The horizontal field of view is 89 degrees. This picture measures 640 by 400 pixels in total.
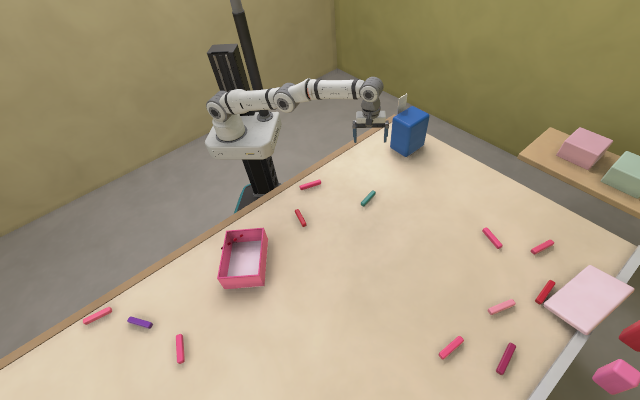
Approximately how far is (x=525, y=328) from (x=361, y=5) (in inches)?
121.63

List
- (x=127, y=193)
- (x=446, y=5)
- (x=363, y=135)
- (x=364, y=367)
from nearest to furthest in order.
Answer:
(x=364, y=367) → (x=363, y=135) → (x=446, y=5) → (x=127, y=193)

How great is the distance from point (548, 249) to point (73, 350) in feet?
5.982

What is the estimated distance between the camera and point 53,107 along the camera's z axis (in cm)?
237.5

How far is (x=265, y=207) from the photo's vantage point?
154.6 centimetres

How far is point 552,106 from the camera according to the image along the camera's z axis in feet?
7.480

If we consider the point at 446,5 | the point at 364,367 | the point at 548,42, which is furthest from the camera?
the point at 446,5

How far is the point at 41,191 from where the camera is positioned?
262.9 cm

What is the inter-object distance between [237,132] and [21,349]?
1198 millimetres

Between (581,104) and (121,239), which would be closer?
(581,104)

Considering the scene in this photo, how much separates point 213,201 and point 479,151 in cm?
227.9

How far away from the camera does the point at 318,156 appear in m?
2.921

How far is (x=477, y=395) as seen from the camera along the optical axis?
0.981 metres

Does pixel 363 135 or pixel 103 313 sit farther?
pixel 363 135

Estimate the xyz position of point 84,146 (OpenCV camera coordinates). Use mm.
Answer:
(-1914, -435, 2647)

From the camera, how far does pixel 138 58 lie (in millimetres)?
2546

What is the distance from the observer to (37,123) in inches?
93.19

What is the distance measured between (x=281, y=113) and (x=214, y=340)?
2659 mm

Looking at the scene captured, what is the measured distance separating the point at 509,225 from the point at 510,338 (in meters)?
0.480

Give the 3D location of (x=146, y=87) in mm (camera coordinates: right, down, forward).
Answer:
(-1438, -932, 2699)

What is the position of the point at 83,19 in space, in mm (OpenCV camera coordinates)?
(-1606, -1226, 2212)

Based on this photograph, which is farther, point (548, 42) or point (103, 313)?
point (548, 42)

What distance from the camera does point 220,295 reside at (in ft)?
4.166
